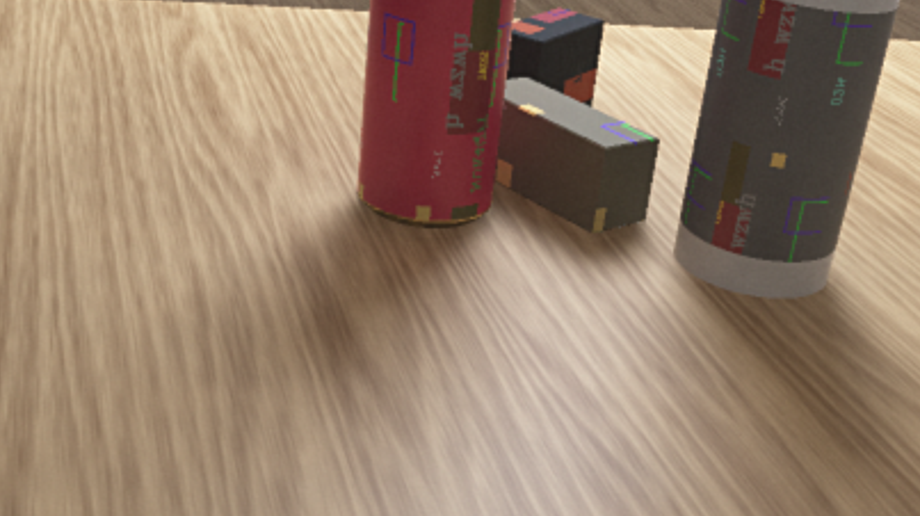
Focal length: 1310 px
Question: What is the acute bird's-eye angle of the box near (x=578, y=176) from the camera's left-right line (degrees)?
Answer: ~51 degrees

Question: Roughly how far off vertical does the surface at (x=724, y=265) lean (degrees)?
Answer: ~0 degrees

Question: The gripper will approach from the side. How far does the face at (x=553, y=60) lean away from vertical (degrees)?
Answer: ~0 degrees

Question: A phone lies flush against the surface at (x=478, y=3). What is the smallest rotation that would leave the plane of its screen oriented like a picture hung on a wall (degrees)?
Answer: ~0 degrees

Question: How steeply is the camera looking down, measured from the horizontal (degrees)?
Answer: ~24 degrees

